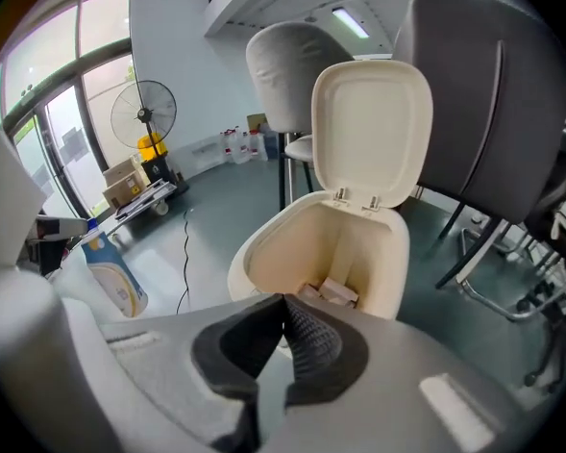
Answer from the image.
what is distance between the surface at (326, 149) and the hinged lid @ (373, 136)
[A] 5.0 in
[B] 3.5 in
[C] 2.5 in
B
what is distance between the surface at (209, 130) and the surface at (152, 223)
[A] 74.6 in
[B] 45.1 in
A
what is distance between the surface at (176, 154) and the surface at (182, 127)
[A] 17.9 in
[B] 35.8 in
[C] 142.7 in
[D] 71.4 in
A
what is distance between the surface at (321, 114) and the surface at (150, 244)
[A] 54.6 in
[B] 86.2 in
A
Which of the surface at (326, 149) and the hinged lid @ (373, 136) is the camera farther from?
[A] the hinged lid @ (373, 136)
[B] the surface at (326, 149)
B
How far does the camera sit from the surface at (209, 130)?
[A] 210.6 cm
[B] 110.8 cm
A
